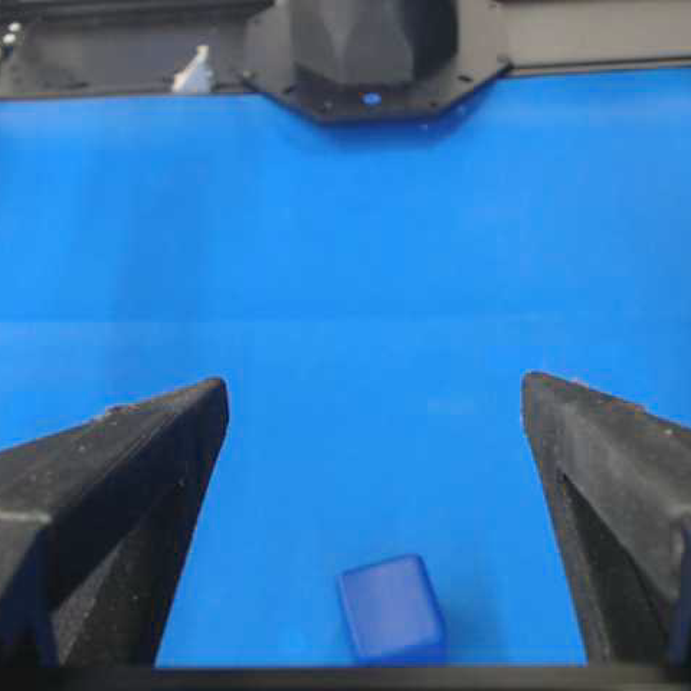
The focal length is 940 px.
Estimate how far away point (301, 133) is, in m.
0.662
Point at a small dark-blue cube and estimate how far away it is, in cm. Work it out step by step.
Location: (392, 611)
Opposite edges: (348, 628), (437, 606)
Size in the image = √((437 − 348)² + (628 − 606)²) = 92 px
Actual size ≈ 3.8 cm
Distance = focal length × actual size / size in the image = 940 × 3.8 / 92 = 38.8 cm
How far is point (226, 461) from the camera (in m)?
0.480
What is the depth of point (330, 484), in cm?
46.9
